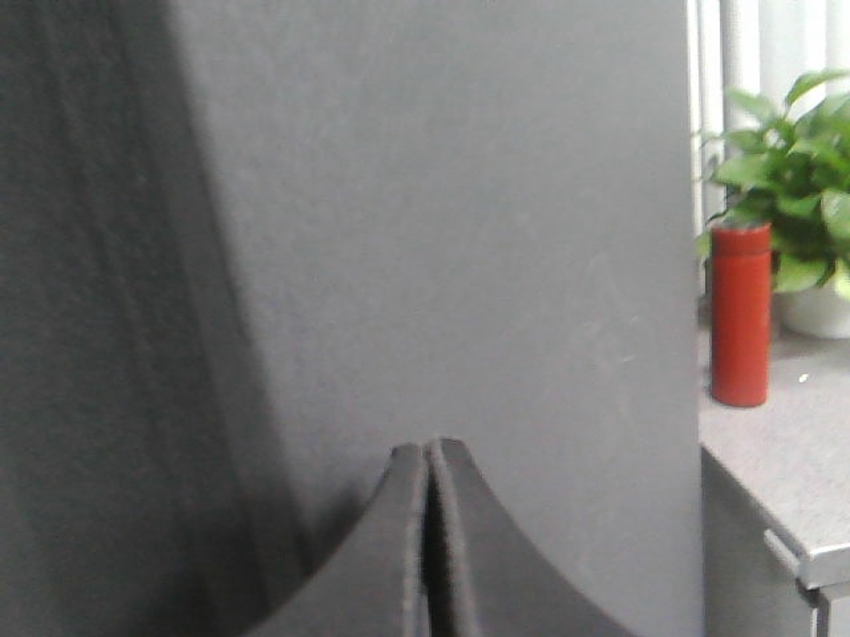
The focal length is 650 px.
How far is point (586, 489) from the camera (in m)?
0.253
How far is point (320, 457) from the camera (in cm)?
13.0
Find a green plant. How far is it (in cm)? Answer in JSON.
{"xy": [790, 173], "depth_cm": 83.7}
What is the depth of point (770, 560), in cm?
59.7
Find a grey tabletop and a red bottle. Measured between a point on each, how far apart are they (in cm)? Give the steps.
Grey tabletop: pixel (770, 465), depth ~ 64.4 cm
Red bottle: pixel (740, 313), depth ~ 72.4 cm
Gap in the image plane ~ 14.8 cm
Depth gap = 72.4 - 64.4 = 8.0 cm
Straight-line distance = sqrt(gap in the image plane**2 + depth gap**2) = sqrt(14.8**2 + 8.0**2) = 16.8 cm
